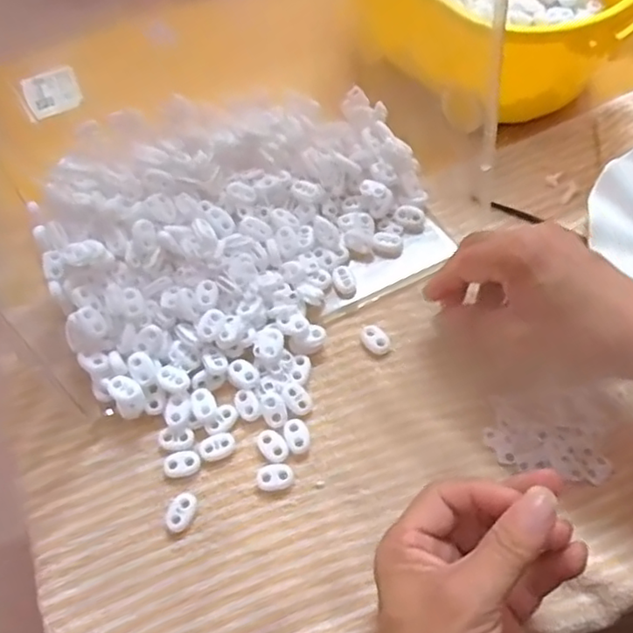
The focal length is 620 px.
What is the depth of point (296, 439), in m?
0.385
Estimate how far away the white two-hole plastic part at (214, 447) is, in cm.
38.6
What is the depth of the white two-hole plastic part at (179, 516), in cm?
37.1
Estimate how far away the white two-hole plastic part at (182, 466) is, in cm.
38.4
